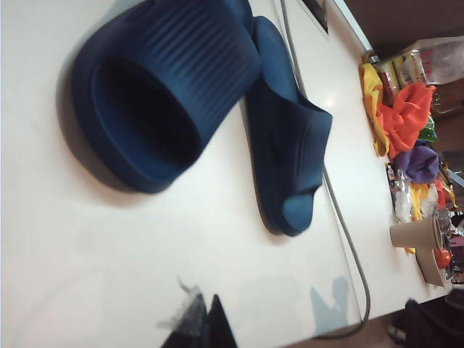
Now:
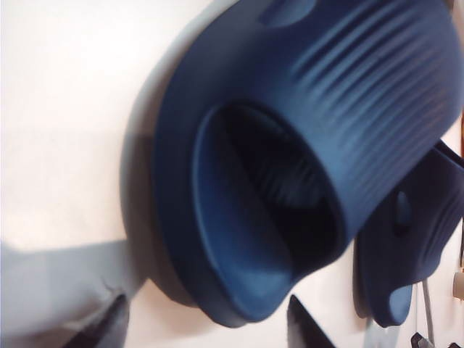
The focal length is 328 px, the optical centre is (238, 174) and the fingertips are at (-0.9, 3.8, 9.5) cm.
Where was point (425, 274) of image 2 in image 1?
[302, 184]
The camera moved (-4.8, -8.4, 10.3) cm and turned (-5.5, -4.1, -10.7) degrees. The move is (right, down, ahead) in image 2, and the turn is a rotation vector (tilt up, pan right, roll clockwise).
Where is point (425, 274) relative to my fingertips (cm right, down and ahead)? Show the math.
Match in image 1: (302, 184)
Lens distortion: small
Without the rotation = (302, 184) rotated by (5.5, 4.1, 10.7) degrees = (327, 167)
Parallax in y = 167 - 274 = -107 px
Pixels from centre = 167 - 174 = -7 px
Depth = (focal length · move down - pixels from centre · move ahead) / parallax = (328 · (-8.4) - (-7) · 10.3) / (-107) = (-2755.2 - (-72.1)) / (-107) = -2683.1 / (-107) = 25.1 cm
Right of the camera = (x - centre x) · depth / focal length = (425 - 238) · 25.1 / 328 = 14.3 cm
Down from the camera = (y - centre y) · depth / focal length = (274 - 174) · 25.1 / 328 = 7.7 cm
From the fingertips = (right, down, depth) - fingertips = (14.3, 7.7, 25.1) - (-0.9, 3.8, 9.5) = (15.2, 3.9, 15.6) cm
Between the fingers? no
